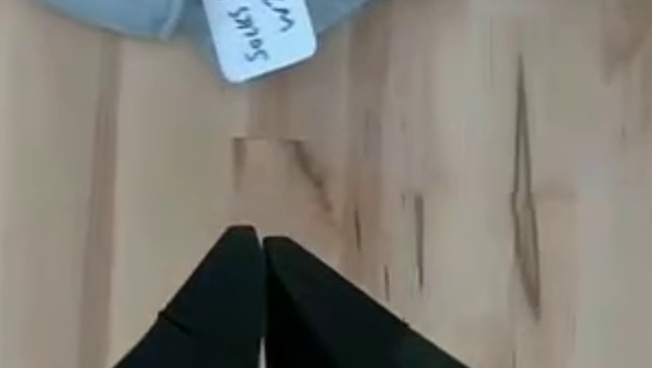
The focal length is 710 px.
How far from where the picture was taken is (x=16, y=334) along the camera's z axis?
267 millimetres

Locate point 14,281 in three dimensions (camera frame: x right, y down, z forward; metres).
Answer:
(-0.122, 0.039, 0.265)

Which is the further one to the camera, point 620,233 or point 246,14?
point 620,233

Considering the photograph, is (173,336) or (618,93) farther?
(618,93)

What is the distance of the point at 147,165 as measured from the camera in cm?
26.9

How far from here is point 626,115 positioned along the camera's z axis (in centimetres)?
29.4

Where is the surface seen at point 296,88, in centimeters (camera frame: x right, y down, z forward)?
(-1.2, -3.7, 27.5)

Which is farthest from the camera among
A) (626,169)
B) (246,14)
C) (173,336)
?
(626,169)

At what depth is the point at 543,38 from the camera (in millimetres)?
287

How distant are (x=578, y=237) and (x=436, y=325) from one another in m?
0.064

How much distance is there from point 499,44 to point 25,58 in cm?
18.4

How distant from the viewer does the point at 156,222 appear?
0.271 metres

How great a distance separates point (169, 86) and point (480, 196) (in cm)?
12.7

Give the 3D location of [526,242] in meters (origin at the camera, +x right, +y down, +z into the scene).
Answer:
(0.074, 0.022, 0.292)

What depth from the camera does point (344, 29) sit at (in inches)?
10.87

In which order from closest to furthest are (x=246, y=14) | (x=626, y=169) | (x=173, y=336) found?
(x=173, y=336) → (x=246, y=14) → (x=626, y=169)

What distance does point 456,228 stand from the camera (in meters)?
0.288

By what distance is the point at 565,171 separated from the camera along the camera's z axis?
0.292 metres

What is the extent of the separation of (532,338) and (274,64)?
146mm

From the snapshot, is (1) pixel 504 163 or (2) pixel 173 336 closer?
(2) pixel 173 336

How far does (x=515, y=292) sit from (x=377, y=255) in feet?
0.179

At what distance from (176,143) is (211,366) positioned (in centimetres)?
21.3

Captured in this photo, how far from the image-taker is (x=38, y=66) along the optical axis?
0.854ft
